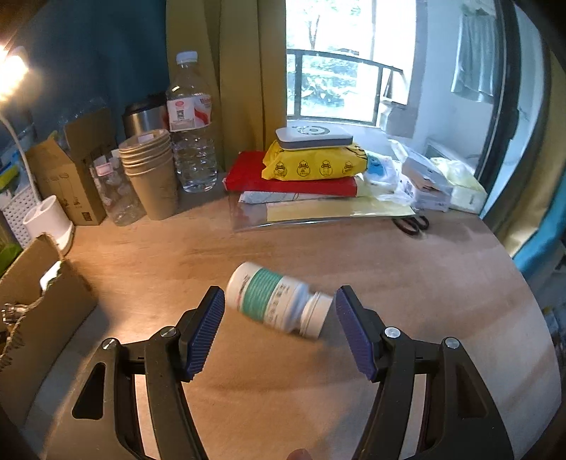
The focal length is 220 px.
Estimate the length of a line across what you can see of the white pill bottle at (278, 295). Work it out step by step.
Real span ≈ 3.9 cm
Edges: (267, 325), (286, 276)
Span in the image = sqrt((286 - 267)^2 + (325 - 276)^2) = 53 px
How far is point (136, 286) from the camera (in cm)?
19.4
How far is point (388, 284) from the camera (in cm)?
19.6
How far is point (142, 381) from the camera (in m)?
0.12
